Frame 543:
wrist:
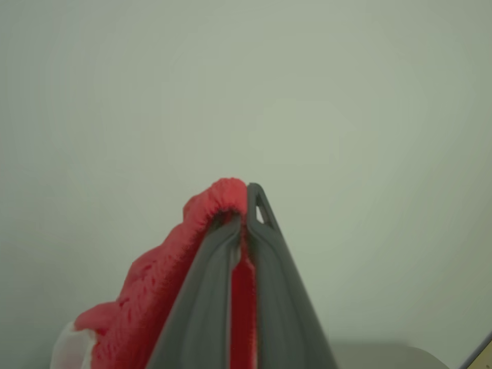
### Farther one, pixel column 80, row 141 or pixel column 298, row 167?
Pixel column 298, row 167.

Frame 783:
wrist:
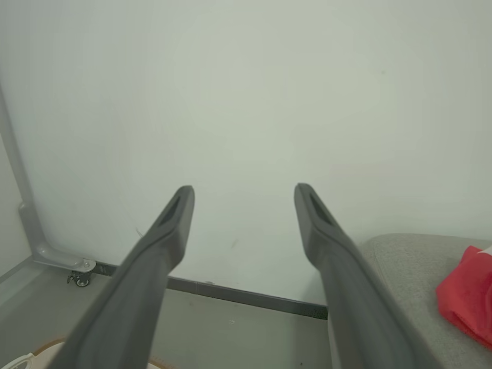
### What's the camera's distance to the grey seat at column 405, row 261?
39.5 centimetres.

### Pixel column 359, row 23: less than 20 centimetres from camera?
No.

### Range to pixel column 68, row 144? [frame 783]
60.6 centimetres.

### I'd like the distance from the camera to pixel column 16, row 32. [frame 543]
27.5 centimetres.

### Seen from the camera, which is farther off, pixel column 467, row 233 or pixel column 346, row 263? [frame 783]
Pixel column 467, row 233.

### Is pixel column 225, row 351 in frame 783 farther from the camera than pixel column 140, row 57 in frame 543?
Yes.

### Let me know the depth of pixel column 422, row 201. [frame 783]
50.4 centimetres.

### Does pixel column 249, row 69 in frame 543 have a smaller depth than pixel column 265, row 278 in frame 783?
Yes.

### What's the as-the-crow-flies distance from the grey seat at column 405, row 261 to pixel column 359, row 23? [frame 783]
37.7 centimetres.

